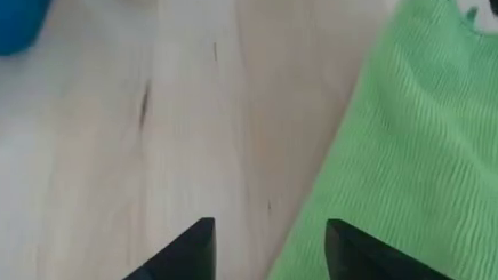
The towel located at (435, 180) closer than 45 millimeters to the fingertips? Return a boolean.

False

